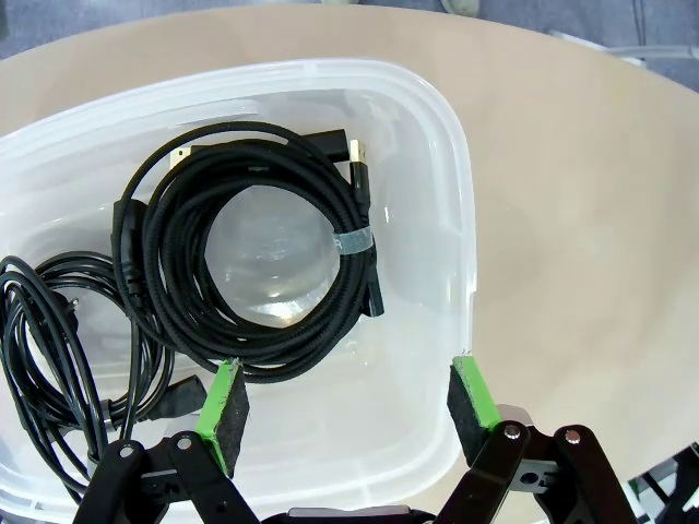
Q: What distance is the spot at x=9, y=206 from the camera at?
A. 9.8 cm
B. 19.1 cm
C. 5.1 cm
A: B
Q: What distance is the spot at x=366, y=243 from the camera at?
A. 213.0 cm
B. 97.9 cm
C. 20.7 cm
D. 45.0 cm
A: C
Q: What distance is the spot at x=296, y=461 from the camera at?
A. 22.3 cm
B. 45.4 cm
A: A
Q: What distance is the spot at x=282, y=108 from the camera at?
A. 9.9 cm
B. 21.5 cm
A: B
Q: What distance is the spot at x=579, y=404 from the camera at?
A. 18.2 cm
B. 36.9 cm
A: B
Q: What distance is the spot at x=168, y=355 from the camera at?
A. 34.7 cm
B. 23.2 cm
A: B
